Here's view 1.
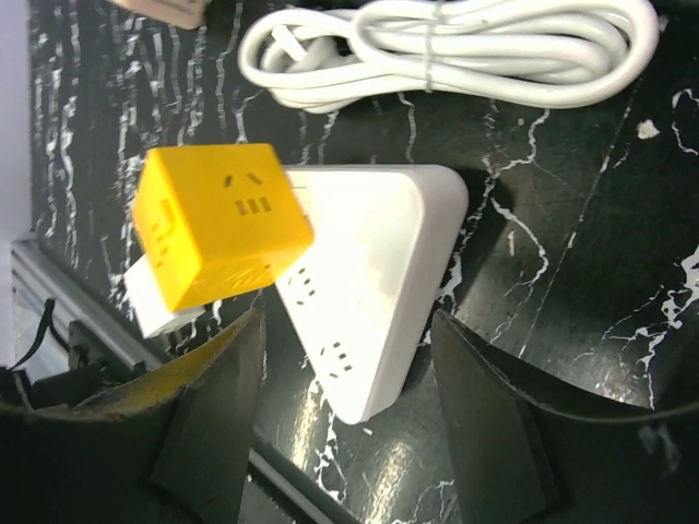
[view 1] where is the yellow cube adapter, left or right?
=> left
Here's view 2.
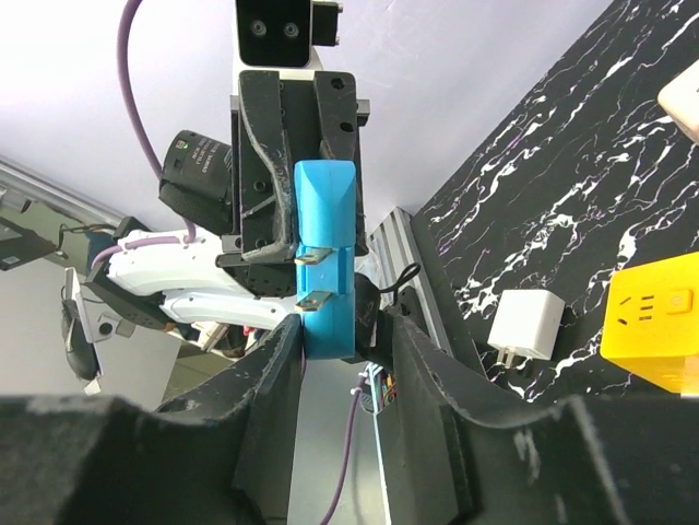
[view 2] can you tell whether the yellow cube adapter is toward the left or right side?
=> right
